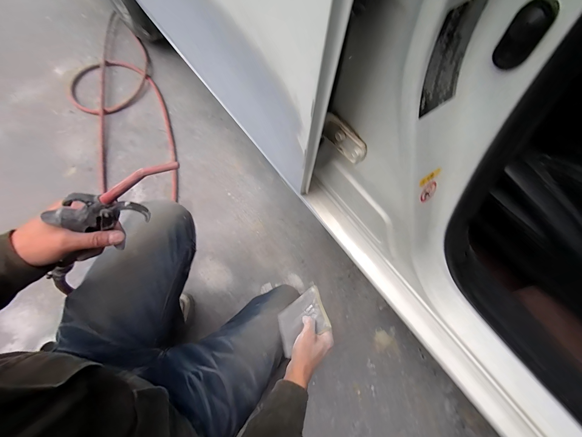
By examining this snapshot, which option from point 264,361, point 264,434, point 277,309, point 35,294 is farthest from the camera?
point 35,294

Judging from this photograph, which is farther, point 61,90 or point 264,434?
point 61,90

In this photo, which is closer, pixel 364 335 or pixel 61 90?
pixel 364 335

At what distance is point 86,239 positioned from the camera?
11.66 inches

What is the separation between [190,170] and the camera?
34.67 inches

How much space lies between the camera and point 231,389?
46.1cm

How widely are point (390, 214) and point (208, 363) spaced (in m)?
0.43

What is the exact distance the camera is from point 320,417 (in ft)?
2.22

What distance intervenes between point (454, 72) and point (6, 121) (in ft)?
4.60

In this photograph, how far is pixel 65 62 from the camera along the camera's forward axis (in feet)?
3.29

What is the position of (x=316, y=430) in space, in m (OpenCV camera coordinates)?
(0.069, 0.575, 0.668)

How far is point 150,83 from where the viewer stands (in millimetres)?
975

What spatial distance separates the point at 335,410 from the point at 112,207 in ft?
2.47

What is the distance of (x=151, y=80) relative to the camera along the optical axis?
97.5 centimetres

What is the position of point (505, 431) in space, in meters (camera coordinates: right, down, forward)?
(0.406, 0.402, 0.465)

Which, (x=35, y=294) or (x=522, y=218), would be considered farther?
(x=35, y=294)

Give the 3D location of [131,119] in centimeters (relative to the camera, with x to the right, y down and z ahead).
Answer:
(-60.9, -37.8, 93.7)

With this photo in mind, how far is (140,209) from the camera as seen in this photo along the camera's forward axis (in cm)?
30.3

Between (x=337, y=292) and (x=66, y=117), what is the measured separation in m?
1.17

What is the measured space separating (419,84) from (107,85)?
1178 millimetres

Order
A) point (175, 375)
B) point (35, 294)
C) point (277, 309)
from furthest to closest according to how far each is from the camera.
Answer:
1. point (35, 294)
2. point (277, 309)
3. point (175, 375)

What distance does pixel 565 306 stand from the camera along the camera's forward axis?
464mm

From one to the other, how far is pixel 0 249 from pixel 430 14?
18.13 inches
